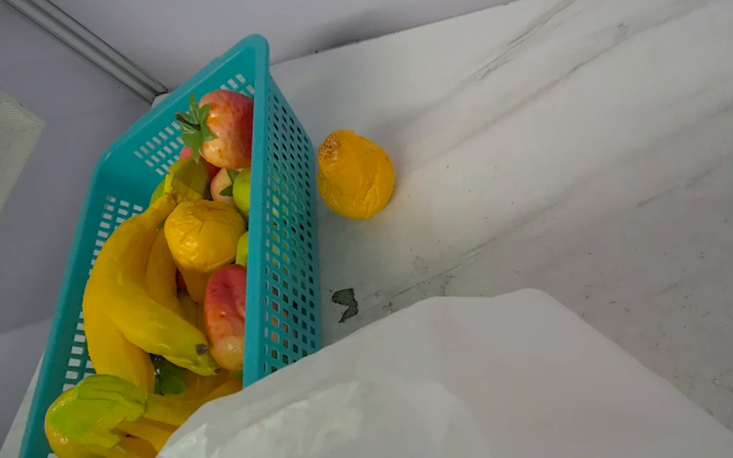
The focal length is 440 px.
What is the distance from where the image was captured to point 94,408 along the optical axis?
0.259 m

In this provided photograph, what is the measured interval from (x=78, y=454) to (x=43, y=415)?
6.7 centimetres

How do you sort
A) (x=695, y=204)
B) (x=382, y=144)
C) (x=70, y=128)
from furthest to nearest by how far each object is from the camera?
(x=70, y=128)
(x=382, y=144)
(x=695, y=204)

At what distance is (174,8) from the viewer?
0.604 m

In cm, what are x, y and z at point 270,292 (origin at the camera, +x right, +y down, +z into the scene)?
(-6.4, 4.0, 30.6)

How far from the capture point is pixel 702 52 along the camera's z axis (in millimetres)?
279

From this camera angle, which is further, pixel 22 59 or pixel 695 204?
pixel 22 59

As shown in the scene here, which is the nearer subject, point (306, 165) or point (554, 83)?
point (554, 83)

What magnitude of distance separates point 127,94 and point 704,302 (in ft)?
2.777

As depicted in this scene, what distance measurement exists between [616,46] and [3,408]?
0.870 metres

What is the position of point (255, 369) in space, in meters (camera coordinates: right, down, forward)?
(-0.061, 0.075, 0.254)

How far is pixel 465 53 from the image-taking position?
15.80 inches

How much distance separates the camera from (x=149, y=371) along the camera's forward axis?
354 mm

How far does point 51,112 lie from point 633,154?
779 mm

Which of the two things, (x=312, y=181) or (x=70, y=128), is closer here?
(x=312, y=181)

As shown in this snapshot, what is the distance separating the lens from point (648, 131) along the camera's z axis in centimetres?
28.0

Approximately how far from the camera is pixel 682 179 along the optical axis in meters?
0.257

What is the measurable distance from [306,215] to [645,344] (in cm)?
27.7

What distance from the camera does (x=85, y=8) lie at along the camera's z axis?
665 mm

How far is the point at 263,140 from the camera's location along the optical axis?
1.113 feet

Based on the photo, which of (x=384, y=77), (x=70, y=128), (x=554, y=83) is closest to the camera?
(x=554, y=83)

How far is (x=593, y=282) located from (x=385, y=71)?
289mm

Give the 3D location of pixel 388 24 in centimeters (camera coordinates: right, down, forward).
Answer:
(2.7, -21.1, 49.8)
